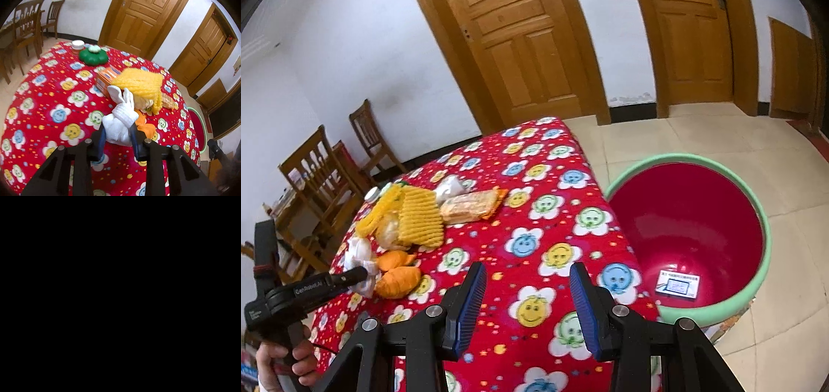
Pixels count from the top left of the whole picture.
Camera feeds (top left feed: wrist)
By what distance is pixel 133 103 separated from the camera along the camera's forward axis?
127mm

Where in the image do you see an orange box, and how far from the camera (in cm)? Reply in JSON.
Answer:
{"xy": [105, 78], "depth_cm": 17.3}

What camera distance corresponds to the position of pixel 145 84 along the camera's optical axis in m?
0.141

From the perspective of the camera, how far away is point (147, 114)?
209 mm

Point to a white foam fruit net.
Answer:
(120, 120)

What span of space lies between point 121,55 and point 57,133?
1.103 feet

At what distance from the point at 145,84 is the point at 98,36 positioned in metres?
1.598

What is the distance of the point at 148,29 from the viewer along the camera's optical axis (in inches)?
45.83

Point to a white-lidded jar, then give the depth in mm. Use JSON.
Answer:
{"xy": [77, 46], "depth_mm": 232}

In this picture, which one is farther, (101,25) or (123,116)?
(101,25)

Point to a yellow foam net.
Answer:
(140, 82)

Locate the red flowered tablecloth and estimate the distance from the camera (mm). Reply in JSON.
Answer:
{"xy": [45, 105], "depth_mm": 140}

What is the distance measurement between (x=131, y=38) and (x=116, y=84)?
163.5 cm

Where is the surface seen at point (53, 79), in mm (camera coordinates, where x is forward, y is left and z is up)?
(178, 157, 47)

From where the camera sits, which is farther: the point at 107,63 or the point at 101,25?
the point at 101,25

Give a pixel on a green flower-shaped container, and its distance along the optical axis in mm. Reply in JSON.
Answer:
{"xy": [93, 56], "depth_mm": 241}

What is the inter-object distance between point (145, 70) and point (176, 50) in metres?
1.325

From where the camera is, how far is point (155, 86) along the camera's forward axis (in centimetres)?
14.1

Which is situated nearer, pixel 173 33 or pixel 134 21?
pixel 173 33

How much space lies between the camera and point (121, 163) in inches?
5.09

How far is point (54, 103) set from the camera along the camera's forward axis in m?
0.151

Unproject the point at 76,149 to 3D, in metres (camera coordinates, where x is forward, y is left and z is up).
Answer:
(0.062, 0.035, -0.041)

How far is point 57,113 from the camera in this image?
0.471 feet
